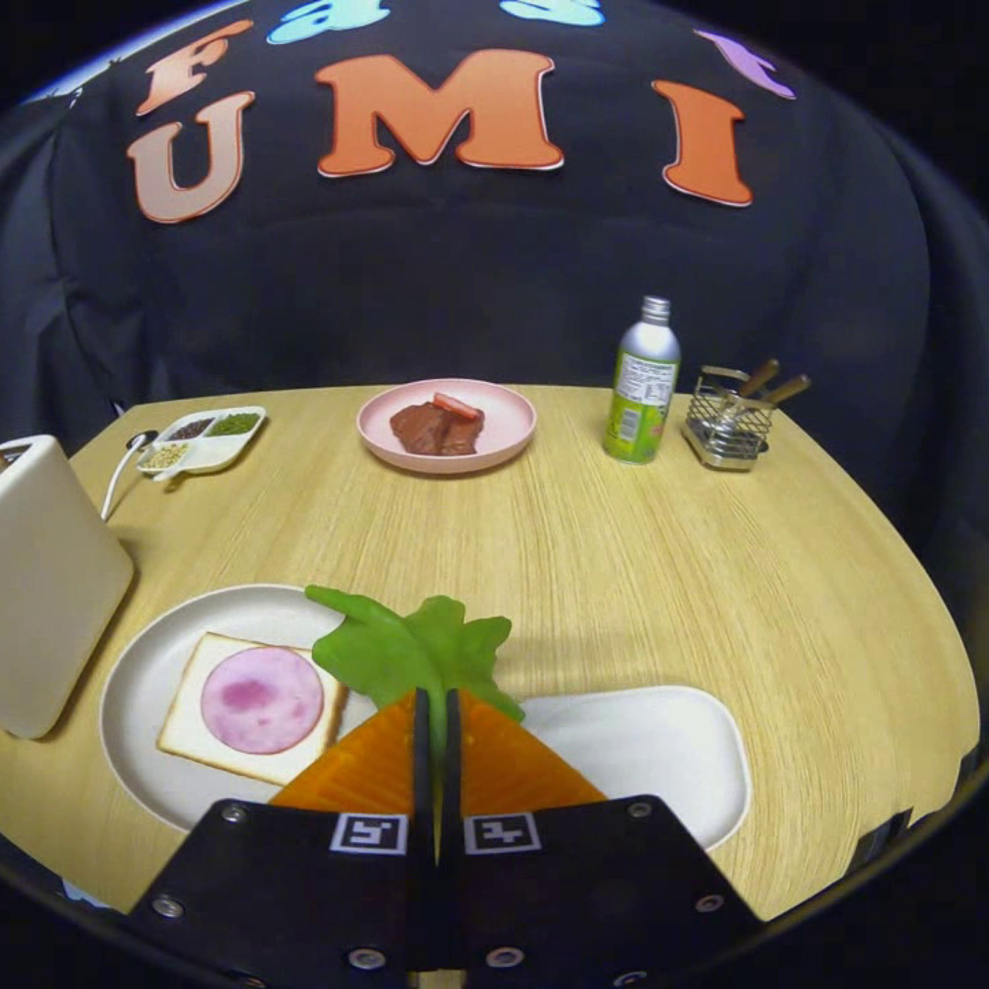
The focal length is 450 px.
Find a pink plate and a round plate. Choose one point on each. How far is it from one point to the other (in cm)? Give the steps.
Pink plate: at (510, 416), depth ≈ 54.4 cm
Round plate: at (265, 613), depth ≈ 29.7 cm
Offset across the image ≈ 30.5 cm
Depth offset = 54.4 − 29.7 = 24.7 cm
Total distance = √(offset across the image² + depth offset²) = √(30.5² + 24.7²) = 39.2 cm
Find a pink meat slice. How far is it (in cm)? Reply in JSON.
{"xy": [265, 688], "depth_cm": 23.2}
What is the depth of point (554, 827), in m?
0.06
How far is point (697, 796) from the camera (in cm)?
17.2
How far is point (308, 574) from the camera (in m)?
0.35
